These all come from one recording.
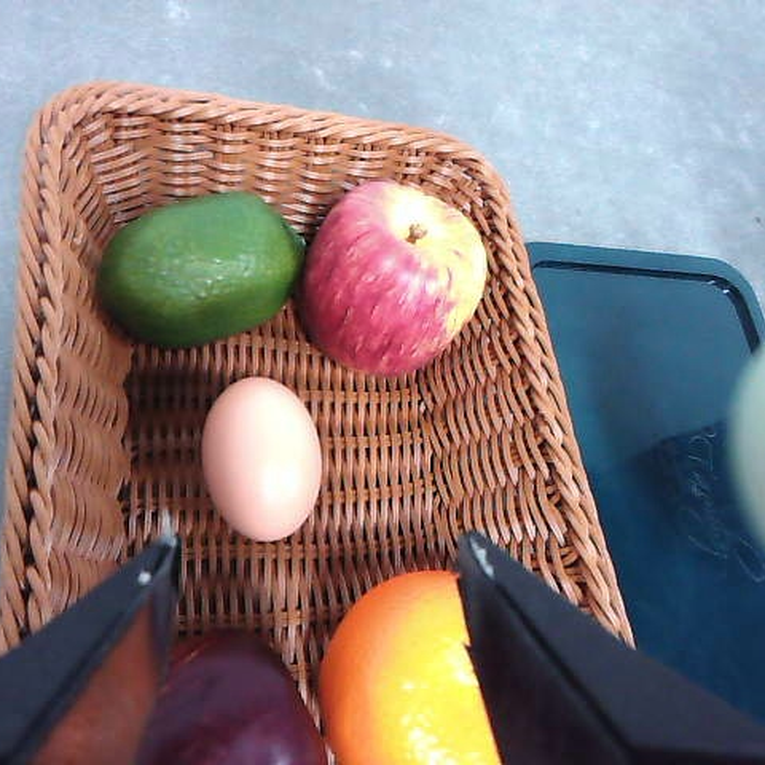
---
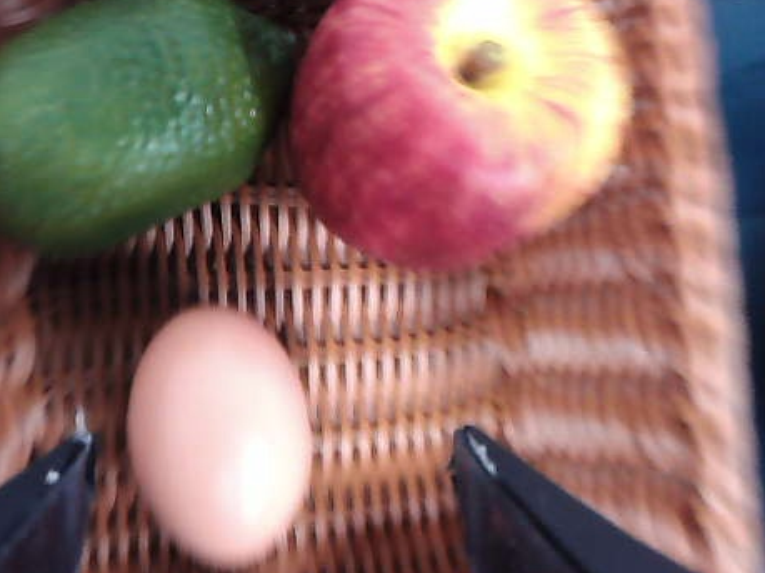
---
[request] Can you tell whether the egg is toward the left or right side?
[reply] Left.
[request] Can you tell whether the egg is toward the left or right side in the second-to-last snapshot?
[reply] Left.
